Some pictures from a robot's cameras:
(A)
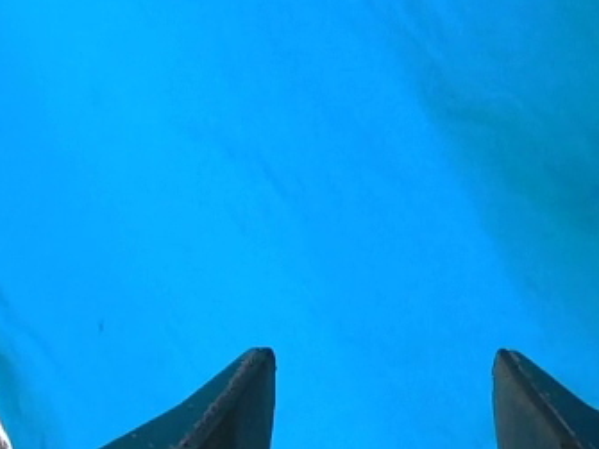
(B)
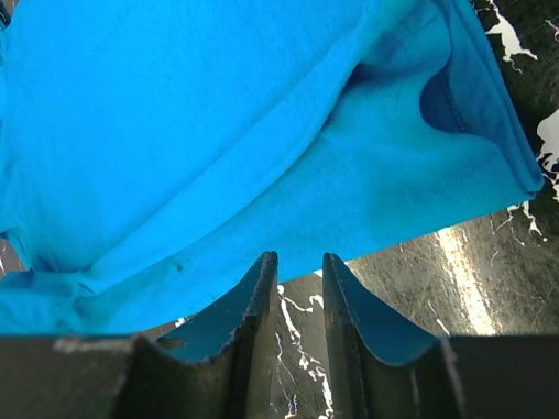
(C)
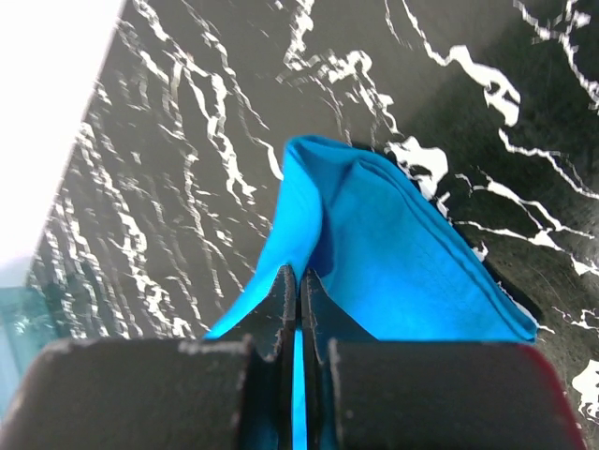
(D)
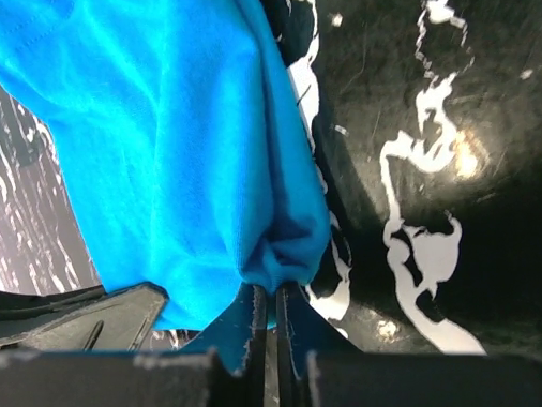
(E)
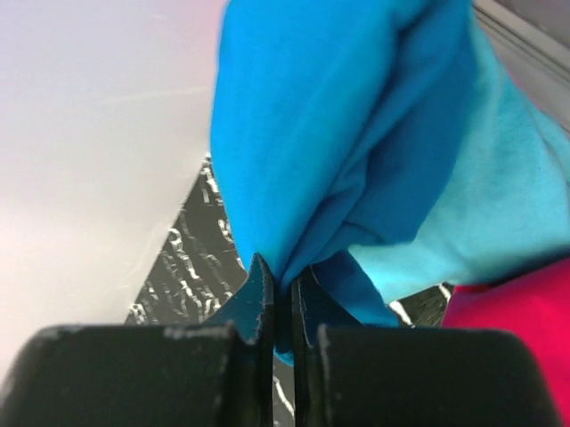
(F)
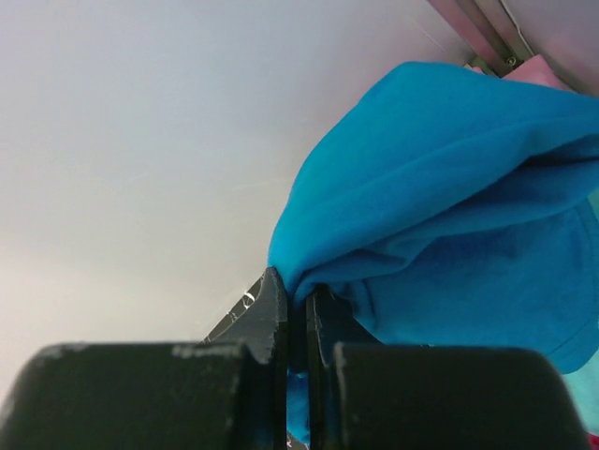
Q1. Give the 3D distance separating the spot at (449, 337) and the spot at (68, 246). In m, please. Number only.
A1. 0.281

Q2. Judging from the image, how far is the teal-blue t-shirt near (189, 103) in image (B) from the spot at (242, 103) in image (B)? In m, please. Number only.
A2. 0.050

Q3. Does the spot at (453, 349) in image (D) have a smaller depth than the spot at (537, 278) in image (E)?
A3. Yes.

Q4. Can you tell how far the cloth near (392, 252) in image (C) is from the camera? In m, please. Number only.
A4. 0.223

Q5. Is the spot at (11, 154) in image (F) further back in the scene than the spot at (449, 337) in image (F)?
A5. Yes.

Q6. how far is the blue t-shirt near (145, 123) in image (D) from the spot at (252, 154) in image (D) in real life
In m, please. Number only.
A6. 0.061

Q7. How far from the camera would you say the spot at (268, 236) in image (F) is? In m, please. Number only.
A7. 0.442

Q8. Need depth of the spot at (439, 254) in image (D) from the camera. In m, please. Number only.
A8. 0.111

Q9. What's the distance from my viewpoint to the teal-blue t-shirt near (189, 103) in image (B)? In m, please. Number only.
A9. 0.291

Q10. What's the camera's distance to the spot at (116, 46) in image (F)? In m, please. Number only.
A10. 0.187

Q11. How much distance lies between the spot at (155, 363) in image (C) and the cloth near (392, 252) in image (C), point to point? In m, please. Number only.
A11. 0.201

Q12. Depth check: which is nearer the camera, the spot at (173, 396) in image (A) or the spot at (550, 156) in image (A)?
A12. spot at (550, 156) in image (A)

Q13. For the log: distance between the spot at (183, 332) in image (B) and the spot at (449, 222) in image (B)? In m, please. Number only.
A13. 0.134

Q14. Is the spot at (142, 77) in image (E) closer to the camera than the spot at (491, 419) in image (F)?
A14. No.

